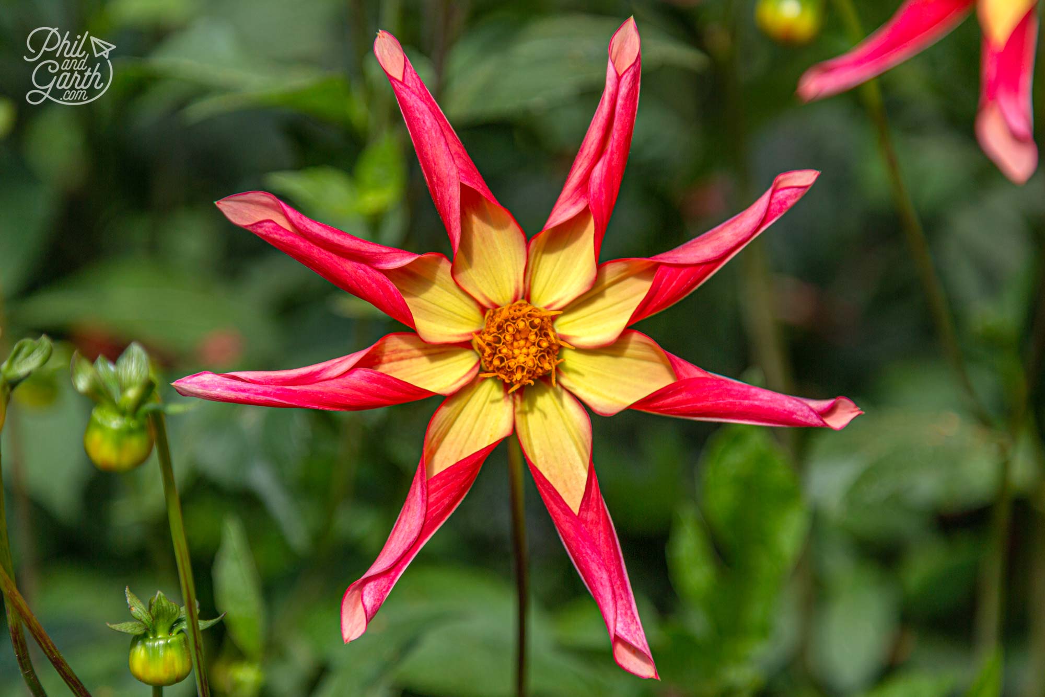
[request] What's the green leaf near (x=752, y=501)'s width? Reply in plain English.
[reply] The green leaf near (x=752, y=501) is approximately 0.023 m in width.
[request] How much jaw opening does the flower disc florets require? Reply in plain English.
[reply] The flower disc florets are approximately 0.016 m in width.
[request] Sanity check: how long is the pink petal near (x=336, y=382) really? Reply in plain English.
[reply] The real-world length of the pink petal near (x=336, y=382) comes to approximately 0.053 m.
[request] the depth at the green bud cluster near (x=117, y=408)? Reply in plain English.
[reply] The picture puts the green bud cluster near (x=117, y=408) at a depth of 0.239 m.
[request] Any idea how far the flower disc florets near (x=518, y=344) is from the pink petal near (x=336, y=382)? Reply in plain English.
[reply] A straight line from the flower disc florets near (x=518, y=344) to the pink petal near (x=336, y=382) would be 0.045 m long.
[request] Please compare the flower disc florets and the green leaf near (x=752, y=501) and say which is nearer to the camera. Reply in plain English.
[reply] Of the flower disc florets and the green leaf near (x=752, y=501), the camera is closer to the flower disc florets.
